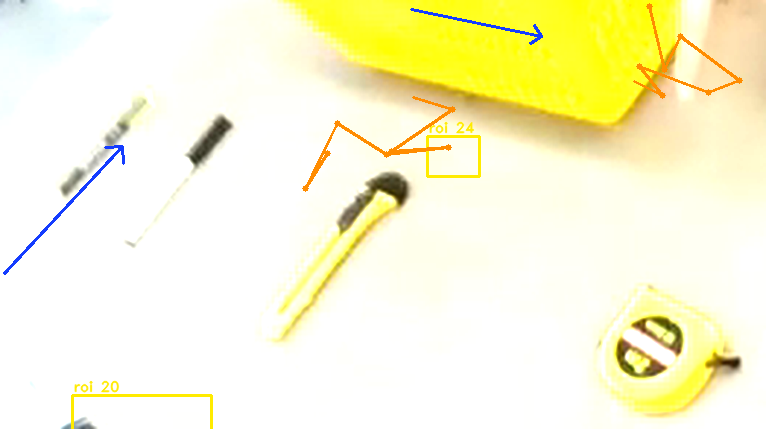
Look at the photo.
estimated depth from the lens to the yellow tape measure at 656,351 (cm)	55.4
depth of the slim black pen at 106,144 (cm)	96.0
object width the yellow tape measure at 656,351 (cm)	6.3
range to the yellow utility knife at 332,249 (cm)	72.0
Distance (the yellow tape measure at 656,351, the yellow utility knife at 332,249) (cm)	27.3
